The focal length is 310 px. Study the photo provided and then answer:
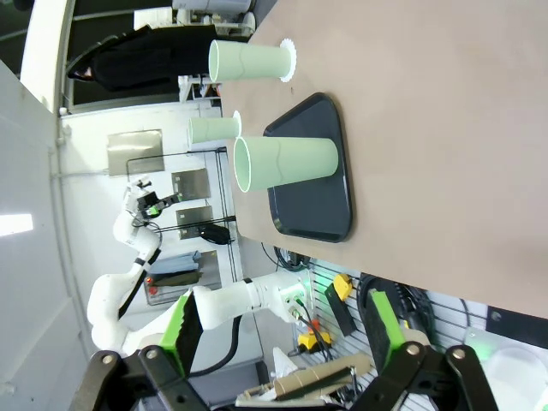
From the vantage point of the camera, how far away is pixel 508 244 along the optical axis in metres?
0.246

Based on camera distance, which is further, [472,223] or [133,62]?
[133,62]

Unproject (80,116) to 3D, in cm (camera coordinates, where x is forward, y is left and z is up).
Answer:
(359.8, 276.2, 134.0)

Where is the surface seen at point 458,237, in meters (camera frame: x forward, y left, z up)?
(0.307, -0.201, -0.028)

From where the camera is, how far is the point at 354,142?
1.512ft

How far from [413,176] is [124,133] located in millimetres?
4292

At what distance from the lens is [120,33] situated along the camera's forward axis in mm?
3644

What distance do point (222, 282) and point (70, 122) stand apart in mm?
3170

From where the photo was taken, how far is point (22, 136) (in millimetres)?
2383

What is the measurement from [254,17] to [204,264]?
124.58 inches

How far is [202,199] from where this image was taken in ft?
13.858

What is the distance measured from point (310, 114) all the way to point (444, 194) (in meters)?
0.320

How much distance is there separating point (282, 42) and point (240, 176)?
0.343 m

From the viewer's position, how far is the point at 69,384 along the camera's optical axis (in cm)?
266.8

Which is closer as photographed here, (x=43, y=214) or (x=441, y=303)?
(x=441, y=303)

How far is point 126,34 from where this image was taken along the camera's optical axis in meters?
1.929

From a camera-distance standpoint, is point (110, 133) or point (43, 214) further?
point (110, 133)

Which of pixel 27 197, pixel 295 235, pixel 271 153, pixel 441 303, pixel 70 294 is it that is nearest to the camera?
pixel 271 153

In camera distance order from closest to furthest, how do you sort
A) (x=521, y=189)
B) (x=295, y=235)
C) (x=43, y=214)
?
(x=521, y=189), (x=295, y=235), (x=43, y=214)

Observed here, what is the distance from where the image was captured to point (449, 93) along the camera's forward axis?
0.285 meters

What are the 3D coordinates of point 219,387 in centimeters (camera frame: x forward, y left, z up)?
(448.5, 96.2, -286.3)

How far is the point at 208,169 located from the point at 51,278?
255.8cm

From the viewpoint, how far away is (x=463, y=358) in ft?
0.278
